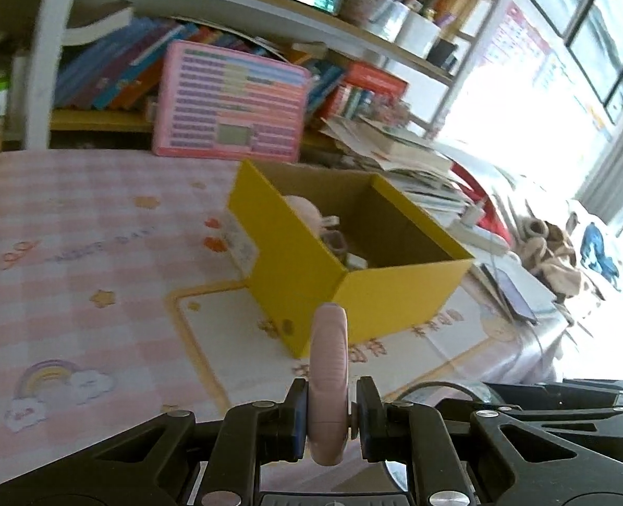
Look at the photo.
> Would you say point (333, 417) sits under 79mm away from the camera? Yes or no?
No
> Would you say point (376, 104) sits under 520mm away from the camera? Yes or no?
No
> Would you say point (22, 353) sits under 190mm away from the camera? Yes or no?
No
